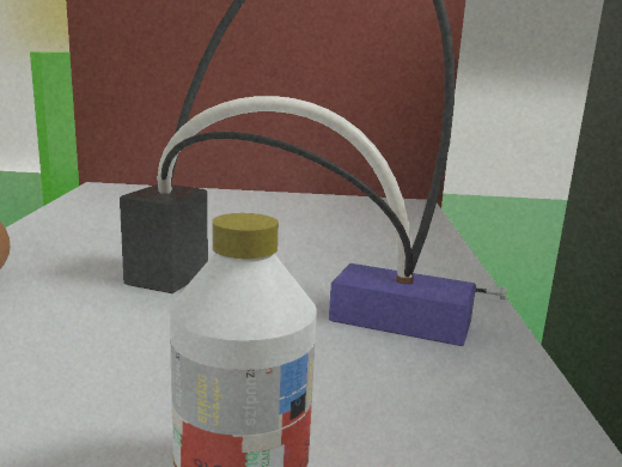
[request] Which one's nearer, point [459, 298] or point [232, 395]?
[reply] Point [232, 395]
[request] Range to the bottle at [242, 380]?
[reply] About 10.6in
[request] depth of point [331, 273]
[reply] About 25.0in
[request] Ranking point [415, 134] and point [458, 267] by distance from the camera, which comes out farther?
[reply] Point [415, 134]
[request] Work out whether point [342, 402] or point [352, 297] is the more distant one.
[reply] Point [352, 297]
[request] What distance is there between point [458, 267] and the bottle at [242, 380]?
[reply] About 17.5in
